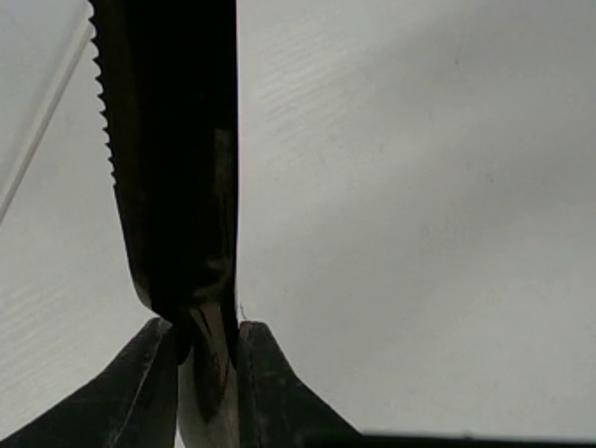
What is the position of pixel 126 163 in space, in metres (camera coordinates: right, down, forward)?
(-0.026, -0.009, 0.103)

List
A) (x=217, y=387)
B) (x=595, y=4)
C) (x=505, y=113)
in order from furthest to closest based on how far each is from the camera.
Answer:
(x=595, y=4), (x=505, y=113), (x=217, y=387)

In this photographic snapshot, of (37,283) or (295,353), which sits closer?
(37,283)

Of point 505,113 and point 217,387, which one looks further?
point 505,113

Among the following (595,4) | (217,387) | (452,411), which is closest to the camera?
(217,387)

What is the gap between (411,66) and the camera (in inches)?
15.26

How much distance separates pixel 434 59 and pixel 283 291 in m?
0.16

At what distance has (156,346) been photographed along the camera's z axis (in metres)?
0.12

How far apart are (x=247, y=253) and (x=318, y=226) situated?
4.1 cm

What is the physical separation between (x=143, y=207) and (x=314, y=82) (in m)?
0.27

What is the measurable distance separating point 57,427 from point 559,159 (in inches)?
15.53

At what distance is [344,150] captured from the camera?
36.7 cm

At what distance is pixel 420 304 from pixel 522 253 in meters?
0.07

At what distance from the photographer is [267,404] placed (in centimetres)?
9.5

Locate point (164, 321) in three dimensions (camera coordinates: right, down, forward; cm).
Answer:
(-2.7, 2.0, 13.5)

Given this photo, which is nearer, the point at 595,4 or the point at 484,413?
the point at 484,413

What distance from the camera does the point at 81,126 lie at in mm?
312

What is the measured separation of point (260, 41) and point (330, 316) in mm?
144

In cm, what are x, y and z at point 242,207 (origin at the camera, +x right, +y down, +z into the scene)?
(-2.8, -0.8, 34.2)

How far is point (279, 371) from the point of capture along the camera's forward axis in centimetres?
11.1

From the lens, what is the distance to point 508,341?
0.40 meters

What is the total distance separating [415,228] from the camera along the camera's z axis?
38.2 centimetres

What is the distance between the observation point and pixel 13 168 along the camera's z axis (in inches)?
11.73
